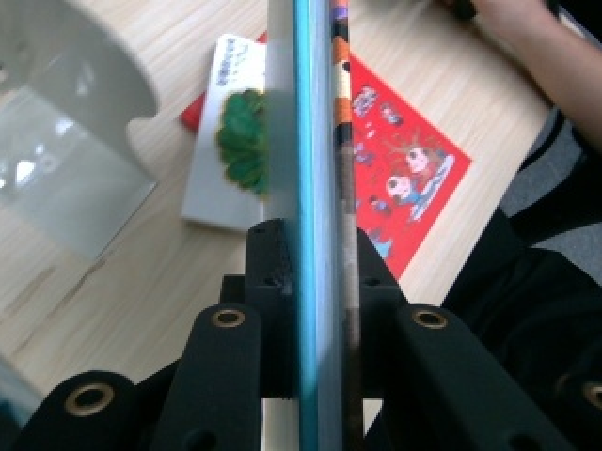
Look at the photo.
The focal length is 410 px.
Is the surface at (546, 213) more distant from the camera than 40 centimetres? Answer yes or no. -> yes
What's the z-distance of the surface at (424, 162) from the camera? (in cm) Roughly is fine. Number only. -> 42
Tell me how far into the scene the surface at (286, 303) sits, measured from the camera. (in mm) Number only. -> 83
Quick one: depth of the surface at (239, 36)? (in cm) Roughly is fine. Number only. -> 40
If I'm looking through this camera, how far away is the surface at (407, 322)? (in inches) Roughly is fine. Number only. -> 3
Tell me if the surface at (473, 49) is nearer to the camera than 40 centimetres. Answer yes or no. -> no
